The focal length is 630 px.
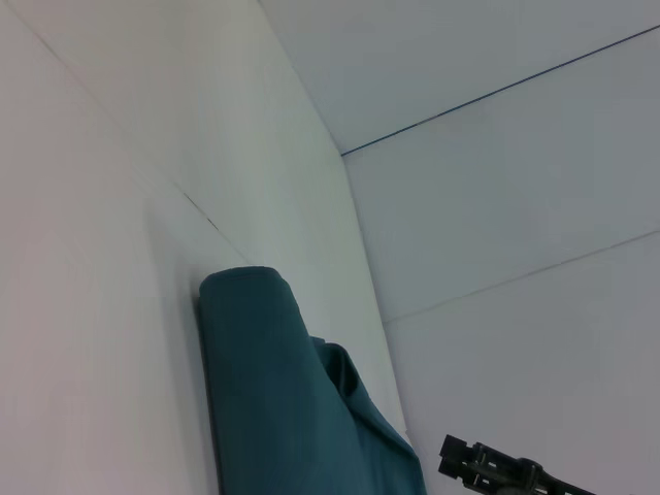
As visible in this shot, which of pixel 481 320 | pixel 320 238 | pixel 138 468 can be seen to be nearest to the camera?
pixel 138 468

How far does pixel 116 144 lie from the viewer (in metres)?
0.376

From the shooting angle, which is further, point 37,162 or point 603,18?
point 603,18

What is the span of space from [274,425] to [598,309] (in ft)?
2.271

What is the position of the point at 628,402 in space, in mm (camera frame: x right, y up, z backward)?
(400, -198, -830)

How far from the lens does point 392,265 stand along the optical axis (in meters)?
1.082

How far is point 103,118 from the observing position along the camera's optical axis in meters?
0.373

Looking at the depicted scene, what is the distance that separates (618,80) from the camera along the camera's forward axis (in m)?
1.084

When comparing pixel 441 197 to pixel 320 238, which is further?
pixel 441 197

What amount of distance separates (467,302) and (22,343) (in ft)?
2.695

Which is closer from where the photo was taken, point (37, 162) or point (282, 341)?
point (37, 162)

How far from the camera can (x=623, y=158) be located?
1.005 m

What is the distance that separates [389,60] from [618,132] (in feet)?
1.288

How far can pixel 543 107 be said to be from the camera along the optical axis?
3.641 feet

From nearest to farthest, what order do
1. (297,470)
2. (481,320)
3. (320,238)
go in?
1. (297,470)
2. (320,238)
3. (481,320)

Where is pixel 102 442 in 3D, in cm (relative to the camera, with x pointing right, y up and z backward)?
(-9.4, -8.1, -26.9)

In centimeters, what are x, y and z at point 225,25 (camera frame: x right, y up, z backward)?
(-11.2, 26.0, -72.7)

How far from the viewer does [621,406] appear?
2.728 ft

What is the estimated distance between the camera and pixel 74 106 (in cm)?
34.6

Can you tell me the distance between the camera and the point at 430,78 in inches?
43.99

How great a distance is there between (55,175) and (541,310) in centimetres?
78.5

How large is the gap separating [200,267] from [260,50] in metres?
0.515

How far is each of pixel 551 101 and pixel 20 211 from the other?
102.2 centimetres
